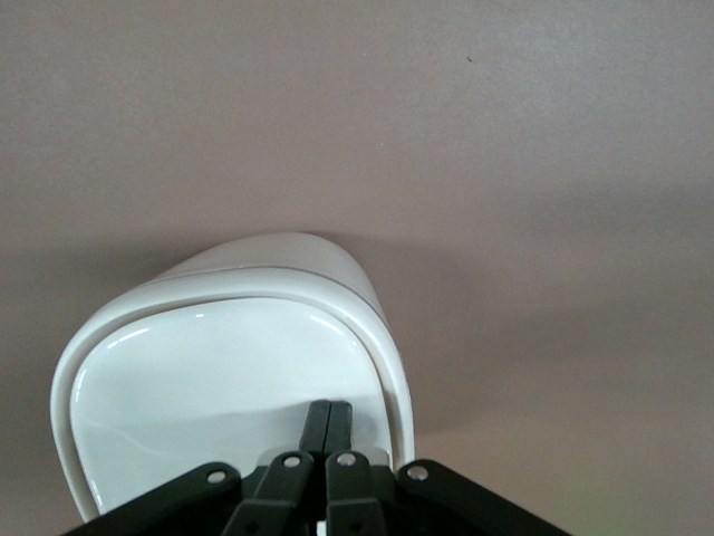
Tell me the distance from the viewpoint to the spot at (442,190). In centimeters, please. 26.9 cm
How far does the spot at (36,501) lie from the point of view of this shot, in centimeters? 31.6 cm
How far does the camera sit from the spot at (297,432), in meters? 0.151 m
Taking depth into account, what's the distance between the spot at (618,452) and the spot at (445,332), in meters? 0.170 m
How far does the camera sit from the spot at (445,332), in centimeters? 29.3 cm
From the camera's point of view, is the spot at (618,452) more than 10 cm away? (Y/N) Y
